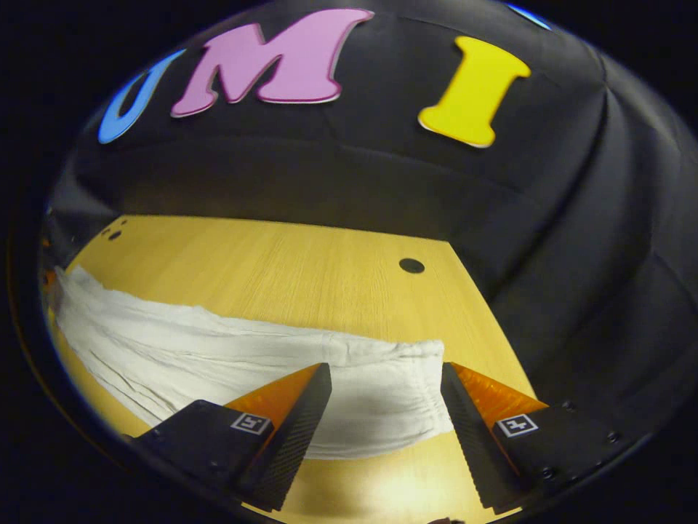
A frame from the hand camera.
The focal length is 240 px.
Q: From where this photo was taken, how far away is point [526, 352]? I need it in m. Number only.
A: 0.482
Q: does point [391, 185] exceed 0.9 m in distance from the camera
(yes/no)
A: No.
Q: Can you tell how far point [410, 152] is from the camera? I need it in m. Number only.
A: 0.457
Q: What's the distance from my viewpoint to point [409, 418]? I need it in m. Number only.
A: 0.192
